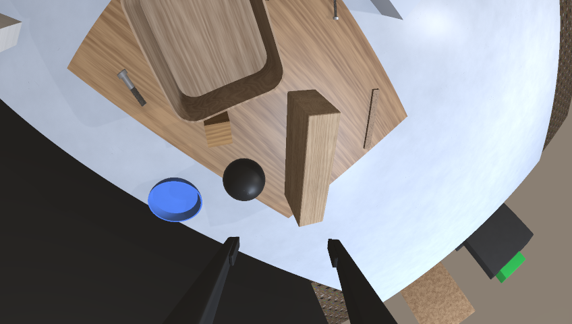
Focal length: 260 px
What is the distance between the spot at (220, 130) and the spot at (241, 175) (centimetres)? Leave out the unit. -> 7
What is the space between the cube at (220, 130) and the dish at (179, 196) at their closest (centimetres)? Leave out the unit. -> 7
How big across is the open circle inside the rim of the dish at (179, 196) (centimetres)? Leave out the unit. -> 8
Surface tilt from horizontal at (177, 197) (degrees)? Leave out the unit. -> 0
